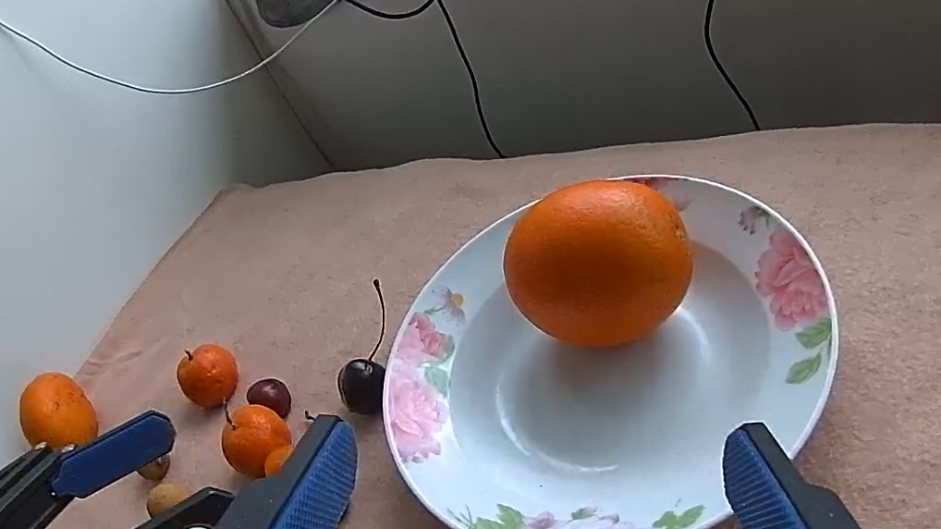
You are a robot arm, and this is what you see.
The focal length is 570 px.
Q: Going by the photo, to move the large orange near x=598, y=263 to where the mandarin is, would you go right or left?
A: left
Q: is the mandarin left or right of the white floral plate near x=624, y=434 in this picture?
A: left
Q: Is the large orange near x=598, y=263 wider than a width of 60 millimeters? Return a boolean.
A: True
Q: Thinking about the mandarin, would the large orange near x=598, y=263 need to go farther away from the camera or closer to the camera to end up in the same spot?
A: farther
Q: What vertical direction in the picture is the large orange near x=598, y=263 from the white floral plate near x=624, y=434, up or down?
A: up
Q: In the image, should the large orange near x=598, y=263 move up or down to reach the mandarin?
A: down
